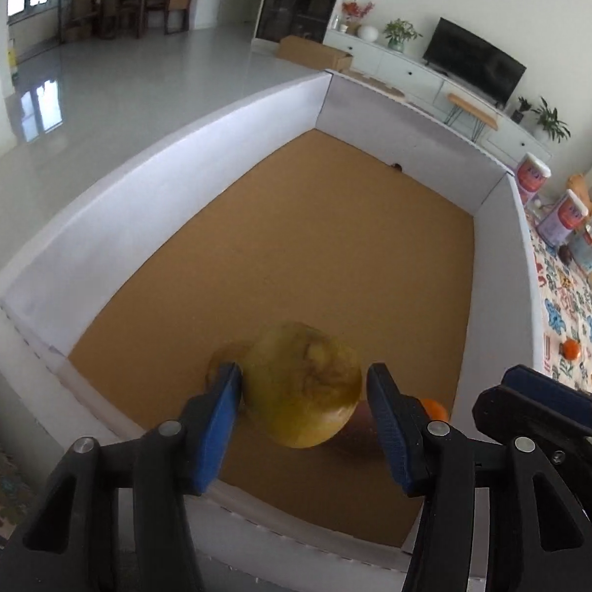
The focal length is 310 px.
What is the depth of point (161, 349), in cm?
20.1
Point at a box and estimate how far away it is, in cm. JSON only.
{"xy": [299, 50], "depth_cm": 208.8}
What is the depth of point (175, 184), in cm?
21.4
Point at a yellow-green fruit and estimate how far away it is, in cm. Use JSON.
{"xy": [301, 377], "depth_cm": 9.5}
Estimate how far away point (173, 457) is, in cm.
6.3
